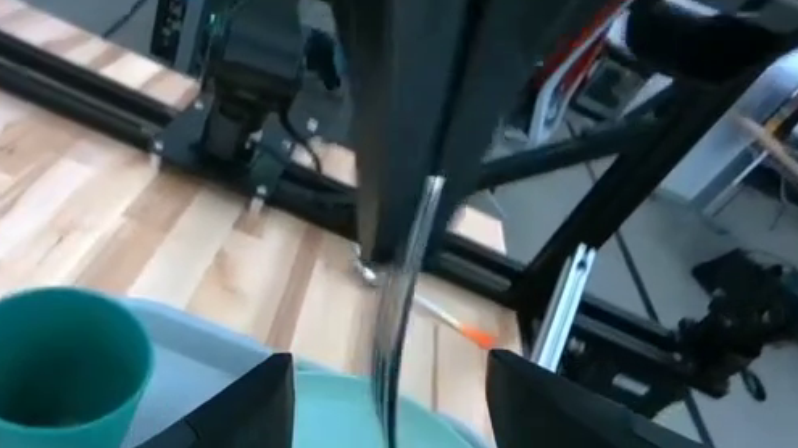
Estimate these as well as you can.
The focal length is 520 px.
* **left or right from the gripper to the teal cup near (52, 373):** left
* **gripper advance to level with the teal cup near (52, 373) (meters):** 0.148
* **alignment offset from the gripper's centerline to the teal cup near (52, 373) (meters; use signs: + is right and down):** [-0.166, 0.084]
